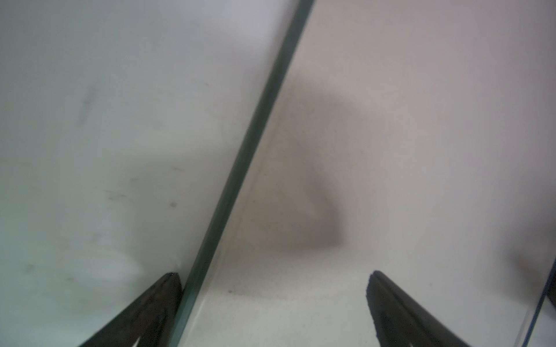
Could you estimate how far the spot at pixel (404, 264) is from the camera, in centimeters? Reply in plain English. In camera coordinates, the spot at pixel (404, 264) has a depth of 12.1 centimeters.
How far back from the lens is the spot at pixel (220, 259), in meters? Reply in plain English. Relative to the camera, the spot at pixel (220, 259) sits at a depth of 0.097 meters.
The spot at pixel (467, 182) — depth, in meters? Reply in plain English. Seen from the camera, the spot at pixel (467, 182) lies at a depth of 0.124 meters.
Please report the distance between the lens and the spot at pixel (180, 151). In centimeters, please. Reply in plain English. The spot at pixel (180, 151) lies at roughly 8.6 centimeters from the camera.
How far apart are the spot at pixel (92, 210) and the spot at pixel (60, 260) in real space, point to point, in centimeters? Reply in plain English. The direct distance between the spot at pixel (92, 210) and the spot at pixel (60, 260) works out to 2.4 centimeters.
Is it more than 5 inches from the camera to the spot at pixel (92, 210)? No.
